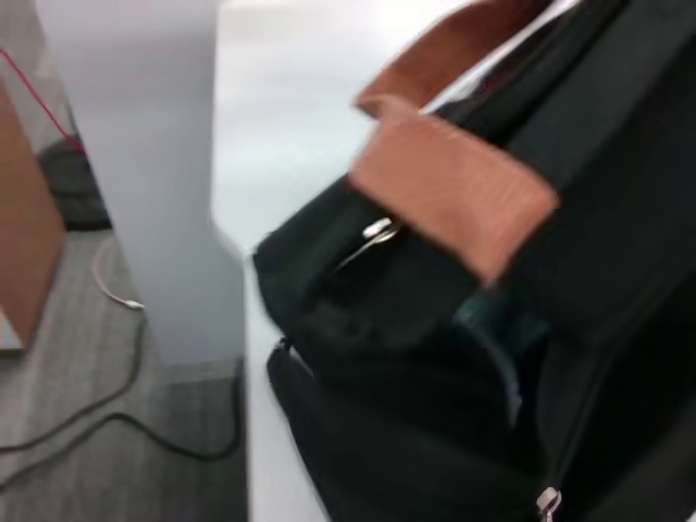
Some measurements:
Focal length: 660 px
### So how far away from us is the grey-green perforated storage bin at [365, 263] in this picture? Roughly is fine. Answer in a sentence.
This photo doesn't show any grey-green perforated storage bin.

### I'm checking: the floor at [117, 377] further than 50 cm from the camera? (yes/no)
yes

